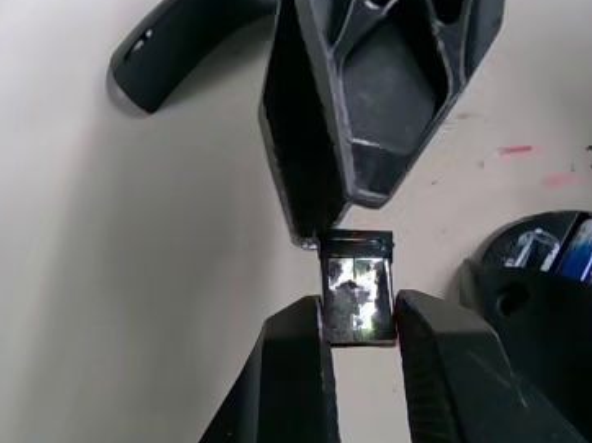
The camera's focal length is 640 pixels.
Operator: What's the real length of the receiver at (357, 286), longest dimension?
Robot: Approx. 18 mm.
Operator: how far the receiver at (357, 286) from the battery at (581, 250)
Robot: Approx. 102 mm.
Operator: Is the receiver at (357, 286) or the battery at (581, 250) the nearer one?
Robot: The receiver.
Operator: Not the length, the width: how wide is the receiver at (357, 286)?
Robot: Approx. 11 mm.
